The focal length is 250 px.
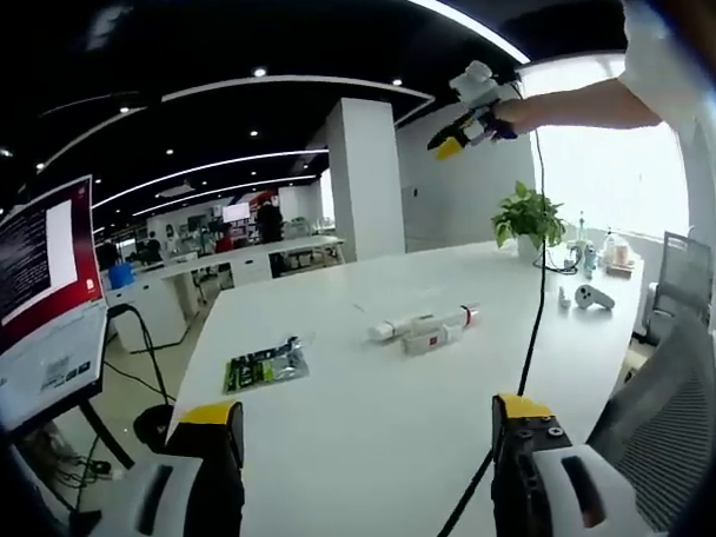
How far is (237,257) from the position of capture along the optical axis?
229.2 cm

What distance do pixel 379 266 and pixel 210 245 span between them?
504.4cm

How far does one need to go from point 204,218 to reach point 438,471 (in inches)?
249.06

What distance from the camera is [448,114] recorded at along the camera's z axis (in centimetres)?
275.0

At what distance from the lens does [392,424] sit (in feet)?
0.857

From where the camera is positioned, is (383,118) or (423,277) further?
(383,118)

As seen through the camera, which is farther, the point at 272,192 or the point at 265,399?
the point at 272,192

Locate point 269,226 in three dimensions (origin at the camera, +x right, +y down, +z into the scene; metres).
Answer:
(-1.525, -0.735, 4.057)

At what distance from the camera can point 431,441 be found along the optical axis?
8.85 inches

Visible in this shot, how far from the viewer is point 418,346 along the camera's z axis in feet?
1.362

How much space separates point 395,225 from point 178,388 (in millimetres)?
2909

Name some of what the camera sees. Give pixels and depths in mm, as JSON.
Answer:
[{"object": "white table", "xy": [364, 428], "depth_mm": 261}]

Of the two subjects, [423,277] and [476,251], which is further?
[476,251]

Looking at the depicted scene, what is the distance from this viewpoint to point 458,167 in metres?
2.830

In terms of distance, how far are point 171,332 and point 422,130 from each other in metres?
4.200

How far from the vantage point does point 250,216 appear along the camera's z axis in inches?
186.03

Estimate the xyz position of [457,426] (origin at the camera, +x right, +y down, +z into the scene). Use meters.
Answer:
(0.120, 0.188, 0.237)

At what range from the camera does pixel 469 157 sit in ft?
8.698
